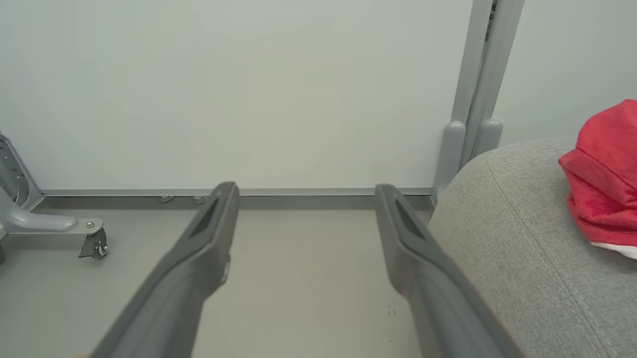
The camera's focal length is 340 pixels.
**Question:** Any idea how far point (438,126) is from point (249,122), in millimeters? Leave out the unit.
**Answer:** 373

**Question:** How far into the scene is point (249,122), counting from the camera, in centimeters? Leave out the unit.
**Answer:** 67.8

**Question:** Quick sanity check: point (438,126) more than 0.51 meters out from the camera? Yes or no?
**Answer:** yes

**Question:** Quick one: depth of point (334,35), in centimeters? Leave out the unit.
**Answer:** 58.2

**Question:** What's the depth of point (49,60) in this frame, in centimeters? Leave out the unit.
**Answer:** 60.2

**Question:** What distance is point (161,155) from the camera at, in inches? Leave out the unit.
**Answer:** 28.6

